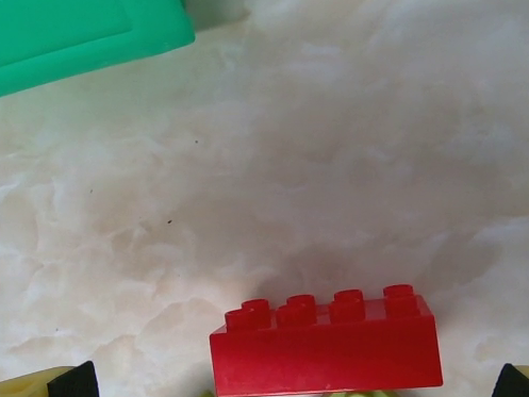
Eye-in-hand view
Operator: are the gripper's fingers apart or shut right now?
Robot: open, fingers wide apart
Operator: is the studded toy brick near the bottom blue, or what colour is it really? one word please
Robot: red
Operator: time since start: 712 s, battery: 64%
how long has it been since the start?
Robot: it's been 712 s since the start.
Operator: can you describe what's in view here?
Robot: a red toy brick with studs on top sits near the bottom of the view on a pale, marble-look surface with a few dark specks. part of a smooth green plastic object shows in the top left corner, and a bit of something yellow-green peeks out below the brick. black-tipped gripper fingers show at the bottom corners.
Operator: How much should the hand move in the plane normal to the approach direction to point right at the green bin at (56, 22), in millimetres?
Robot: 70 left; 74 up
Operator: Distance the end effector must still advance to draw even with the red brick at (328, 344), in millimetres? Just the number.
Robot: 22
